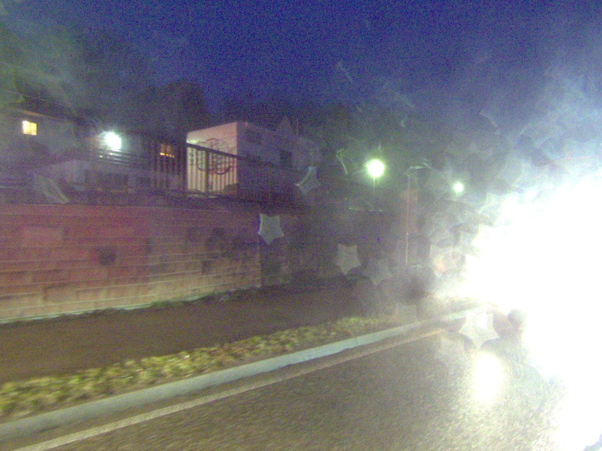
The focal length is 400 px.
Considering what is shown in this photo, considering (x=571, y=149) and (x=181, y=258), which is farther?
(x=571, y=149)

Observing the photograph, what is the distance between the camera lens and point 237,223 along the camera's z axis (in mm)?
8476

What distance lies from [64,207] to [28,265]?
88 centimetres

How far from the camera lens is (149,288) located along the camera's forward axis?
6441 millimetres

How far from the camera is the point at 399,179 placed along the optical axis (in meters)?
58.5

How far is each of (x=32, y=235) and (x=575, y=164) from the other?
25509 mm

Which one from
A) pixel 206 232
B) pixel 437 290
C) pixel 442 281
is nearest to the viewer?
pixel 206 232

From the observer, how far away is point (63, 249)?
18.8 ft

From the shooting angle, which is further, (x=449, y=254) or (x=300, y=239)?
(x=449, y=254)

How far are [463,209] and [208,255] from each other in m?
29.3

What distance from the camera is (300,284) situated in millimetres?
9313

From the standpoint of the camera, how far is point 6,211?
5.32 m

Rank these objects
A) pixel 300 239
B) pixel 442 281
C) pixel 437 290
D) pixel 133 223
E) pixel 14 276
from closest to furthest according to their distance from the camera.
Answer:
pixel 14 276 → pixel 133 223 → pixel 437 290 → pixel 442 281 → pixel 300 239

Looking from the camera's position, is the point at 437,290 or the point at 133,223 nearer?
the point at 133,223

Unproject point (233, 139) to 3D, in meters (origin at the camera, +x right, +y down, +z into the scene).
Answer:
(-2.05, -2.52, 12.07)

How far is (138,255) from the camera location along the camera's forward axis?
6357 mm

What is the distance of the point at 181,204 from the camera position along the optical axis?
7.03 m

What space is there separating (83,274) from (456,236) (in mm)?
26694

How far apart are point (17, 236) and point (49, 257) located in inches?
18.4

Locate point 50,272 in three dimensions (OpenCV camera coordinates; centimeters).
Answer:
(-352, 63, 559)

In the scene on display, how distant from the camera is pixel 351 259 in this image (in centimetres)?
1322

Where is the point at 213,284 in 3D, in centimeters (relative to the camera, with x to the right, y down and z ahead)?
(-171, 110, 775)

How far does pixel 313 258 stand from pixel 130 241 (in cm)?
573
